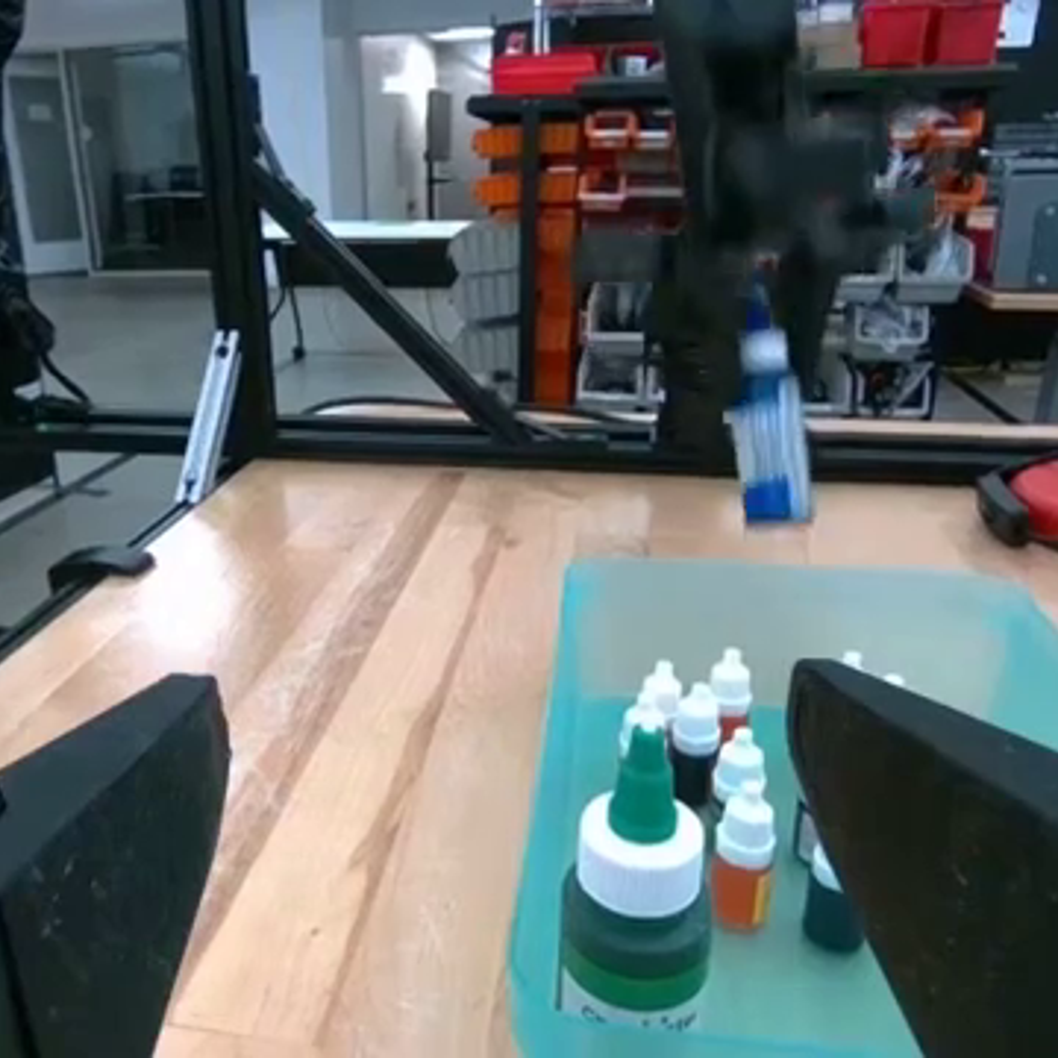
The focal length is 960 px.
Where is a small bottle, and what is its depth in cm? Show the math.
Location: (747, 827)
Edge pixels: (735, 930), (753, 784)
Apparent size = sqrt((753 - 735)^2 + (930 - 784)^2) = 147 px
Actual size: about 4.6 cm
Distance from the camera = focal length * actual size / apparent size = 960 * 4.6 / 147 = 30.0 cm
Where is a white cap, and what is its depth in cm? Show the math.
Location: (642, 880)
Edge pixels: (580, 853), (700, 863)
Apparent size = sqrt((700 - 580)^2 + (863 - 853)^2) = 120 px
Actual size: about 2.7 cm
Distance from the camera = focal length * actual size / apparent size = 960 * 2.7 / 120 = 21.6 cm
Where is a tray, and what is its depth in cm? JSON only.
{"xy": [950, 630], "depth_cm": 38.9}
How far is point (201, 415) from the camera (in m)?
0.74
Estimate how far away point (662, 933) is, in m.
0.21
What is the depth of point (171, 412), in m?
0.85
